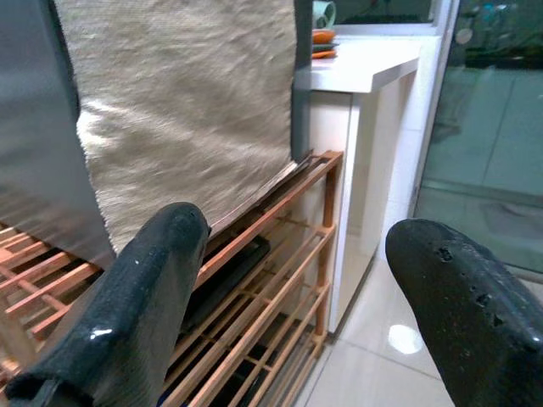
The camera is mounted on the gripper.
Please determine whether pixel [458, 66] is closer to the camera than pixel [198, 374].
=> no
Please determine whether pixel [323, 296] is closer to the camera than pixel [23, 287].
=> no
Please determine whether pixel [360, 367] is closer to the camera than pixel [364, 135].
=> no
